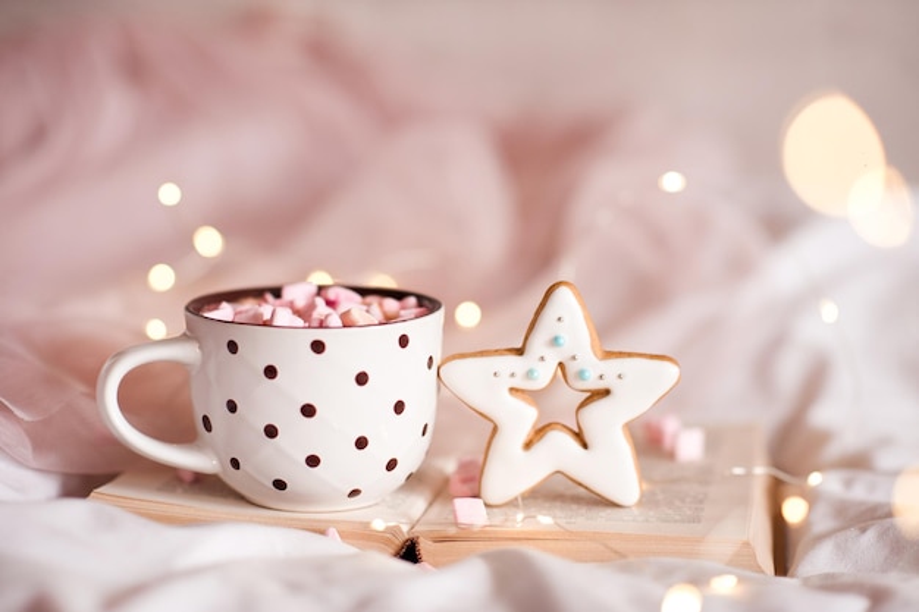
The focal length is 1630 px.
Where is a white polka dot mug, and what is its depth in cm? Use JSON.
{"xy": [297, 402], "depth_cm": 58.6}
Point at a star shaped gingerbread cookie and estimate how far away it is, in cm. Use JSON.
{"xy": [595, 411], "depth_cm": 61.5}
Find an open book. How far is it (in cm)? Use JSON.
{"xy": [530, 520], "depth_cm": 60.3}
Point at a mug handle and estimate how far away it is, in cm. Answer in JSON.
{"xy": [132, 433], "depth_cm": 60.3}
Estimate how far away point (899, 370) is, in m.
0.776
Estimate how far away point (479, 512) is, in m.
0.599
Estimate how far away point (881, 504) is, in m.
0.610
